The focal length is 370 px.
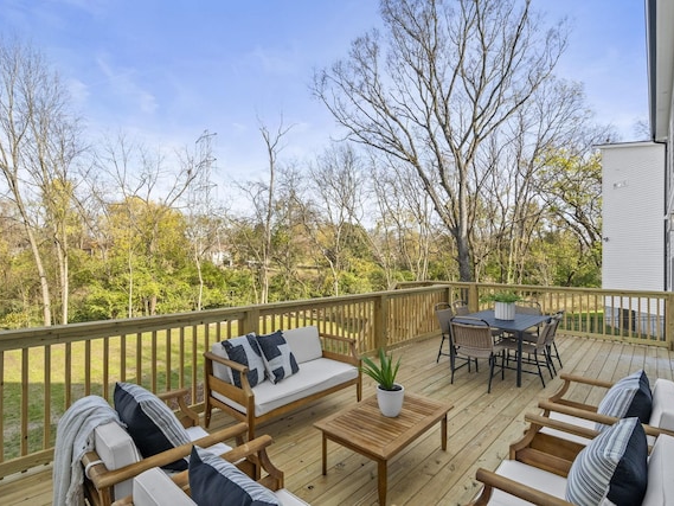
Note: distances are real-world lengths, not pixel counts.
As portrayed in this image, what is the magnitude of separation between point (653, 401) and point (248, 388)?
2.57m

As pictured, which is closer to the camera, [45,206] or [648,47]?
[648,47]

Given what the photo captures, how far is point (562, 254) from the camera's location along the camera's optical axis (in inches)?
558

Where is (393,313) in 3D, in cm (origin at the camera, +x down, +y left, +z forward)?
(98, -92, 600)

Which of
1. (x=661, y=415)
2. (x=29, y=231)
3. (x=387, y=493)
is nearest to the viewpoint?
(x=661, y=415)

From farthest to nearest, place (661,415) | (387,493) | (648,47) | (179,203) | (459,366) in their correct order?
(179,203), (648,47), (459,366), (387,493), (661,415)

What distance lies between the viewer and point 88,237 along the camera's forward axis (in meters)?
9.77

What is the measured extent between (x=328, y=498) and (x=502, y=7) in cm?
1091

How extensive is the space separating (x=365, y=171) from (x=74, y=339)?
11891mm

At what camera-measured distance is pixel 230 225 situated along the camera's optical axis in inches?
481

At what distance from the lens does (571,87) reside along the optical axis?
1129cm

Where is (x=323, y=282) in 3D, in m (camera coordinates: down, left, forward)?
(1.09, 0.50, 13.63)

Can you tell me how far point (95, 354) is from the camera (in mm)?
7900

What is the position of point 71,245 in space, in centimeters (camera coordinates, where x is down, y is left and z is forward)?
(-19, 700, 950)

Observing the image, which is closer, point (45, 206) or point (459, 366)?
point (459, 366)

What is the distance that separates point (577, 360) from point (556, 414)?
11.2 feet

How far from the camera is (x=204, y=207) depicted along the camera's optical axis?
38.1 ft

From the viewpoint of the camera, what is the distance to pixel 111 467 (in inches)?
63.8

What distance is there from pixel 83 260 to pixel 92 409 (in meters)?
9.79

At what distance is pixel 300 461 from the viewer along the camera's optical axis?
2.79m

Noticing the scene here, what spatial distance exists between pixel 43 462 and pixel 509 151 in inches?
554

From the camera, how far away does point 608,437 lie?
58.9 inches
